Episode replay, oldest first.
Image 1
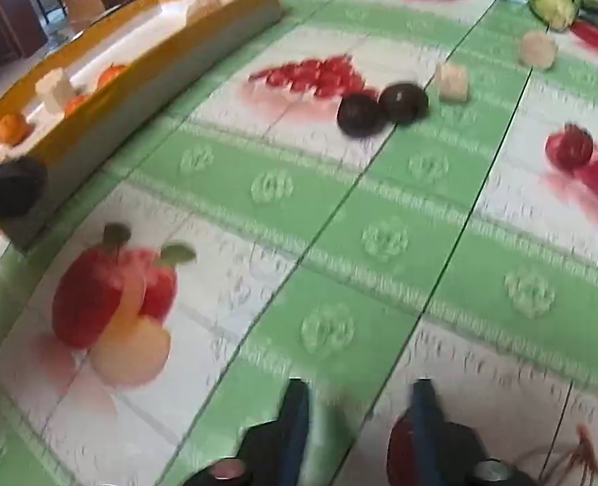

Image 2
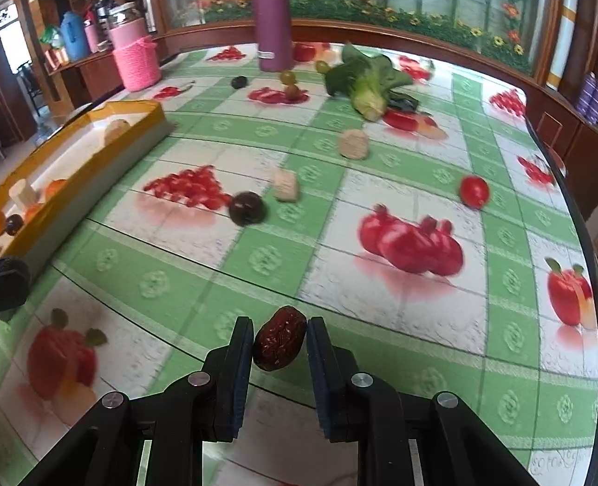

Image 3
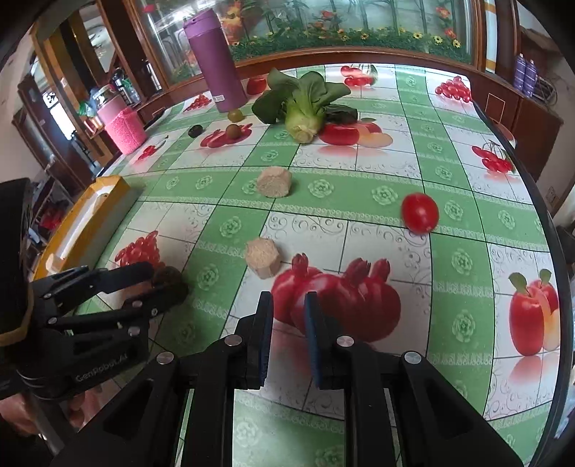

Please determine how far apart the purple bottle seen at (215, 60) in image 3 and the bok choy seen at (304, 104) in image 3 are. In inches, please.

8.6 inches.

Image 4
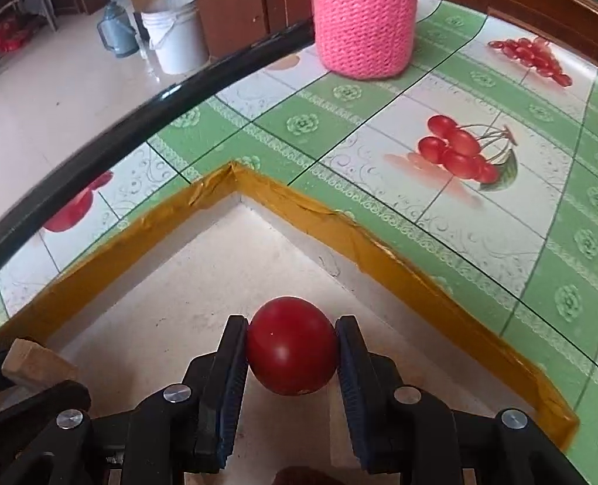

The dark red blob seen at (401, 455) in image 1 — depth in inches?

5.0 inches.

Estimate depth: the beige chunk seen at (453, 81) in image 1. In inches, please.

8.5 inches.

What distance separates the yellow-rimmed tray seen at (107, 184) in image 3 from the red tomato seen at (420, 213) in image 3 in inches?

16.5 inches.

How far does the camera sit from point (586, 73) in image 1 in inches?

9.5 inches.

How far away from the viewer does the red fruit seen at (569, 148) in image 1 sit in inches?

7.3 inches.

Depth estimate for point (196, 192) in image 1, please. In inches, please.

8.7 inches.

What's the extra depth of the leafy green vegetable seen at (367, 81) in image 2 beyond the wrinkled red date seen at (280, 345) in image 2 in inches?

7.5 inches.

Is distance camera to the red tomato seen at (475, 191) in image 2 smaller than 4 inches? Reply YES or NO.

NO.

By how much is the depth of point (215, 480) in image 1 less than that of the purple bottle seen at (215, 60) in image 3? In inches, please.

8.6 inches.

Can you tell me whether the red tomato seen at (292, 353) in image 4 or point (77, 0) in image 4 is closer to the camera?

The red tomato seen at (292, 353) in image 4.

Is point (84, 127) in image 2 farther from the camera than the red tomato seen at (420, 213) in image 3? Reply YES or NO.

YES.

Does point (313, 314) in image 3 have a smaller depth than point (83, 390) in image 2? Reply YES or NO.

YES.

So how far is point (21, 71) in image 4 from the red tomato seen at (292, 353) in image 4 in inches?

127.8 inches.

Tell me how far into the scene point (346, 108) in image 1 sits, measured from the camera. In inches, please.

8.5 inches.

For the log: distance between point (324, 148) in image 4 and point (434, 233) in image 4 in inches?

3.3 inches.

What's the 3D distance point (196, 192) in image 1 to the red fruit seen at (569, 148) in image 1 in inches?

8.0 inches.

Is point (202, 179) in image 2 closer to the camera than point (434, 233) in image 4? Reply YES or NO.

NO.

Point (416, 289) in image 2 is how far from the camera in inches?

7.2 inches.

